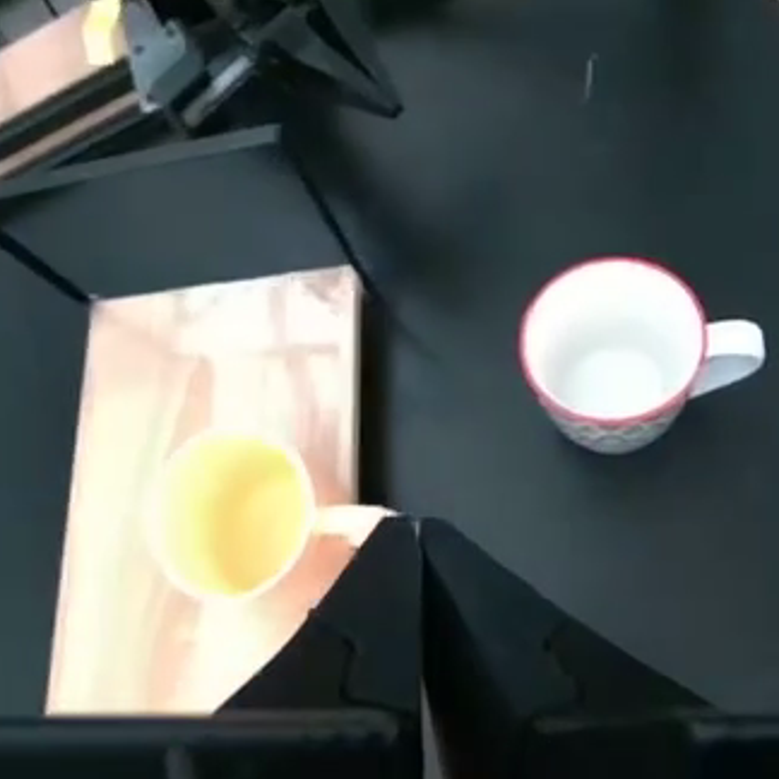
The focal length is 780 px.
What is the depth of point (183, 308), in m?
0.534
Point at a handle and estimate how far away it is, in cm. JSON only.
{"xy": [736, 345], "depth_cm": 36.0}
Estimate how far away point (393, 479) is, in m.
0.497
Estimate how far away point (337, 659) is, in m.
0.066
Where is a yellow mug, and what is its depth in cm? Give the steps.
Position in the image: (234, 522)
Opposite edges: (209, 599), (300, 454)
Size in the image = √((300 - 209)² + (599 - 454)²) = 171 px
True size ≈ 8.1 cm
Depth = focal length × true size / size in the image = 780 × 8.1 / 171 = 36.9 cm
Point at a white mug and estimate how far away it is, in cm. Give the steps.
Position in the image: (623, 352)
Opposite edges: (542, 401), (695, 297)
Size in the image = √((695 - 542)² + (401 - 297)²) = 185 px
True size ≈ 8.6 cm
Depth = focal length × true size / size in the image = 780 × 8.6 / 185 = 36.3 cm
